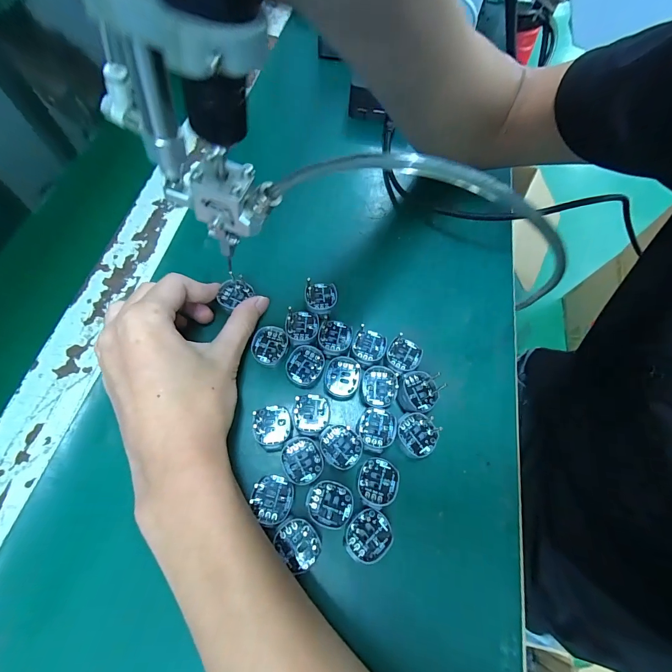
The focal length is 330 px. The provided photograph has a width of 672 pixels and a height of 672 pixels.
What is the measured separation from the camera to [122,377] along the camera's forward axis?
18.0 cm

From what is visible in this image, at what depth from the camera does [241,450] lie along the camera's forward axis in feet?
0.69

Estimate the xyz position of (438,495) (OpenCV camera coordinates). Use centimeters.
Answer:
(6.5, 10.1, 21.2)

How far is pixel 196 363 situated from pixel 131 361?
3.2cm

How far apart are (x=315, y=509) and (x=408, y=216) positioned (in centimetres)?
25.4

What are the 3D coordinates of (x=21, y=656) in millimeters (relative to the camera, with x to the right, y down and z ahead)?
(-159, 162, 170)

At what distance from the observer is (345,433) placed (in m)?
0.22

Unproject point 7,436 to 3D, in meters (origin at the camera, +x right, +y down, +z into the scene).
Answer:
(-0.210, 0.064, 0.214)

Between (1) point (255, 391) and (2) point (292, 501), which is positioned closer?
(2) point (292, 501)

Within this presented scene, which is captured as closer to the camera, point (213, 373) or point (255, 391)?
point (213, 373)

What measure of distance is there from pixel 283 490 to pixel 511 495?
0.15m

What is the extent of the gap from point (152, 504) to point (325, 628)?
10.4 cm

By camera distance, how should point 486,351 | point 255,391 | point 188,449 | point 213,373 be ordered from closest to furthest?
1. point 188,449
2. point 213,373
3. point 255,391
4. point 486,351

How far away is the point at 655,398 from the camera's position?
201 millimetres

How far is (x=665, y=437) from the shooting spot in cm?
19.3

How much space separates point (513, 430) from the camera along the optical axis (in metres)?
0.24

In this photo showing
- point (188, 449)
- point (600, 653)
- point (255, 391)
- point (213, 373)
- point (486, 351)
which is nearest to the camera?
point (188, 449)

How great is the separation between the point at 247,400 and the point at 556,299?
1304mm

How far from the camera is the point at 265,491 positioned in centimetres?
20.2

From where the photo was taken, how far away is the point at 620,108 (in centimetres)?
19.9

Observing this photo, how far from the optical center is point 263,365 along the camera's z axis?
23.6 centimetres

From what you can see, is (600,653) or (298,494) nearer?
(298,494)

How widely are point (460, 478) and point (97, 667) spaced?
0.23 m
